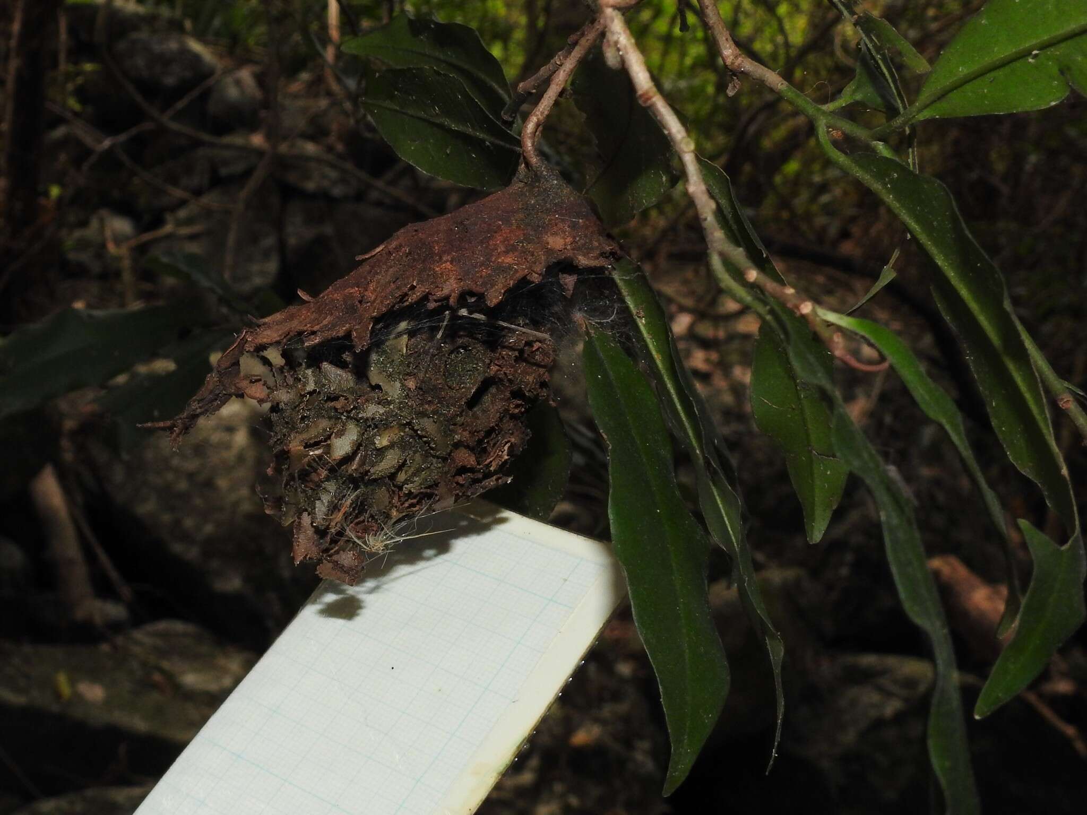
Question: Please tell me whether the dark green foliage at pixel column 657, row 553 or the dry stick at pixel column 63, row 546 is farther from the camera.
Answer: the dry stick

Question: How far back from the lens is point column 1046, row 276 (m)?
Answer: 1.113 meters

Question: If I'm looking through this camera, how far away is the green leaf at pixel column 704, row 456 (m)?
Answer: 0.423 meters

Question: depth of point column 611, row 698
(in m)
Answer: 0.981 meters

